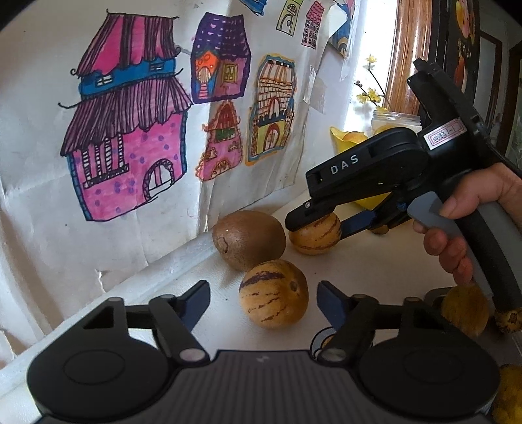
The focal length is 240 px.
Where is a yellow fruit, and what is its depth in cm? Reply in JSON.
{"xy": [274, 289], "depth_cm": 14.6}
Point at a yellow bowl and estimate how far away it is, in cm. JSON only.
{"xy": [338, 137], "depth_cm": 33.6}
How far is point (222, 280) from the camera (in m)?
0.193
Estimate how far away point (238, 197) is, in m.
0.215
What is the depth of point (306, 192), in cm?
36.7
